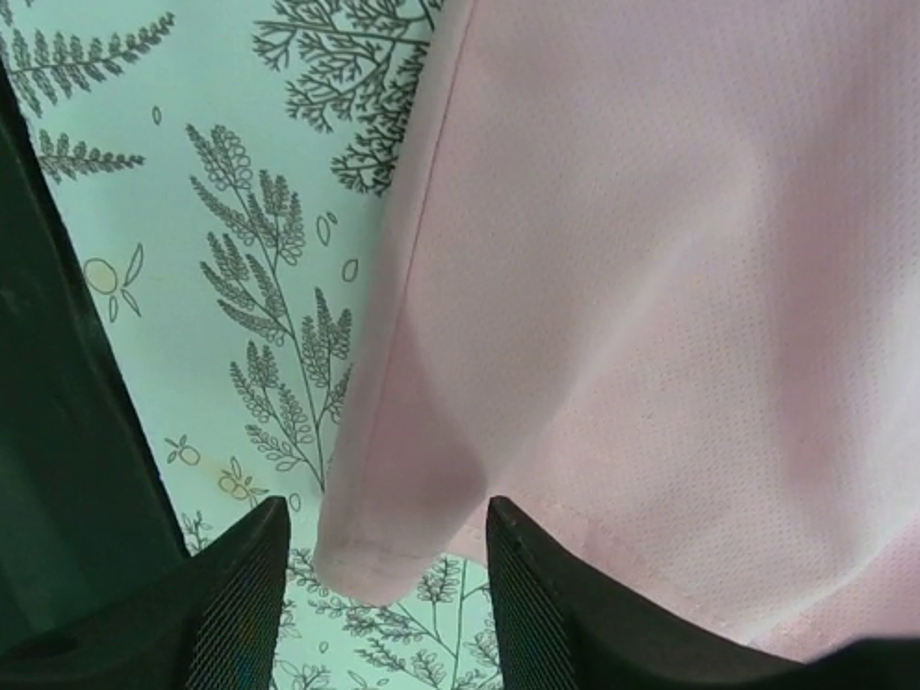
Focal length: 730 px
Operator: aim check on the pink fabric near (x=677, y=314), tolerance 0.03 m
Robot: No
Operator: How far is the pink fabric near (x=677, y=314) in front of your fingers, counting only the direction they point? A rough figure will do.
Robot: 3 cm
